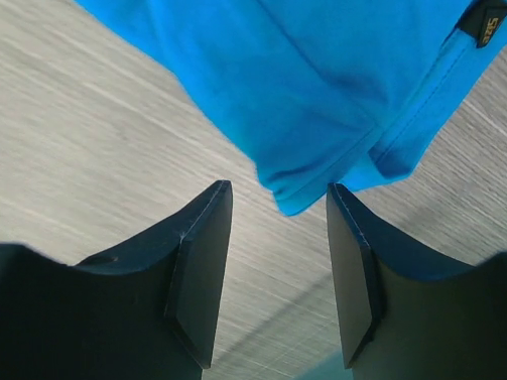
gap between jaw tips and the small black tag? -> 98 millimetres.
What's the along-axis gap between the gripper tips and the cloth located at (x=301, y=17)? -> 44 millimetres.
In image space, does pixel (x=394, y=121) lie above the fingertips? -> Yes.
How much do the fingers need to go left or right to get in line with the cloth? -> Right: 9 millimetres.
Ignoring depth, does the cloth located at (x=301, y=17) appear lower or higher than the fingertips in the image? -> Higher.
